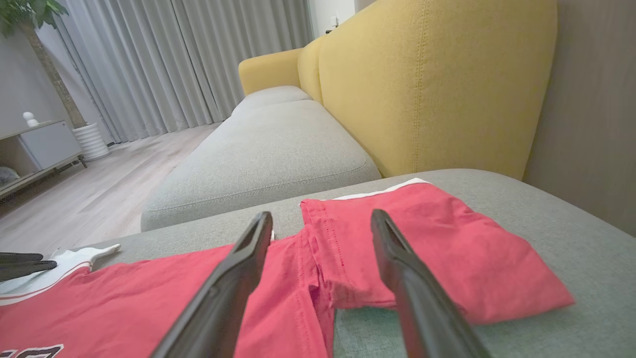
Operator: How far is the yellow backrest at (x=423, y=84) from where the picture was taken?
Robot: Approximately 44.2 centimetres.
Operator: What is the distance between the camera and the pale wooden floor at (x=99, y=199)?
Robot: Approximately 155.0 centimetres.
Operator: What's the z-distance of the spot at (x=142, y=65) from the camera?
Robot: Approximately 292.1 centimetres.
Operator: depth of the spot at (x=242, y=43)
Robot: Approximately 300.1 centimetres.
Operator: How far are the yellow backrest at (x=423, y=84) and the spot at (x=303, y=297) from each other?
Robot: Approximately 43.6 centimetres.
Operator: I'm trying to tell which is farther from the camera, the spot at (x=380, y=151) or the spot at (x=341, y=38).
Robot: The spot at (x=341, y=38).
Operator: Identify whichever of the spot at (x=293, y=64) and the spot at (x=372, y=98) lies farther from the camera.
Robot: The spot at (x=293, y=64).
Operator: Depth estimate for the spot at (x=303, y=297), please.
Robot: Approximately 17.3 centimetres.
